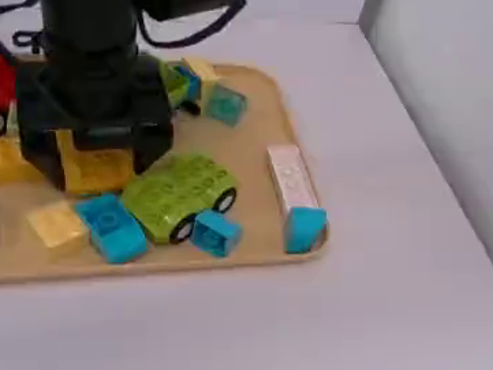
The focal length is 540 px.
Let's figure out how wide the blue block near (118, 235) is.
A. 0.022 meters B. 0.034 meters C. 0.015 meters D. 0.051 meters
B. 0.034 meters
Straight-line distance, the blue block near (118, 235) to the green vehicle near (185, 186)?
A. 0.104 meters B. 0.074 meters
B. 0.074 meters
